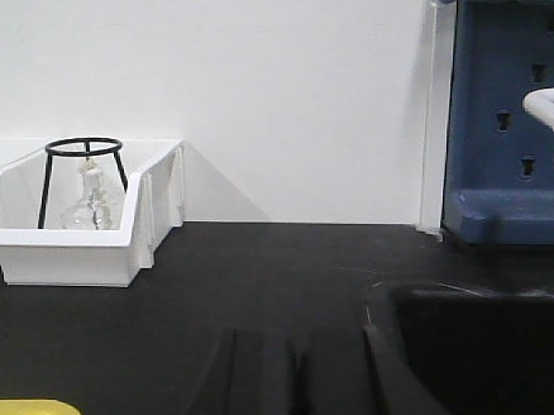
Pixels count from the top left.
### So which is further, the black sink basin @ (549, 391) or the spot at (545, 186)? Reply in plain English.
Of the pair the black sink basin @ (549, 391) and the spot at (545, 186), the one farther out is the spot at (545, 186).

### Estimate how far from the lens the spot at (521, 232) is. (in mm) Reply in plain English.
The spot at (521, 232) lies at roughly 698 mm from the camera.

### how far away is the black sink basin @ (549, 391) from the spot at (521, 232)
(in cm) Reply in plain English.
In the real scene, the spot at (521, 232) and the black sink basin @ (549, 391) are separated by 17.2 cm, point to point.

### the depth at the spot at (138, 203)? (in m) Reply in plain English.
In this image, the depth of the spot at (138, 203) is roughly 0.633 m.

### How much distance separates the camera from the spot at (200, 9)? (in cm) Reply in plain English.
The estimated depth of the spot at (200, 9) from the camera is 77.0 cm.

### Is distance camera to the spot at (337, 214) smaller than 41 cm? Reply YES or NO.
NO

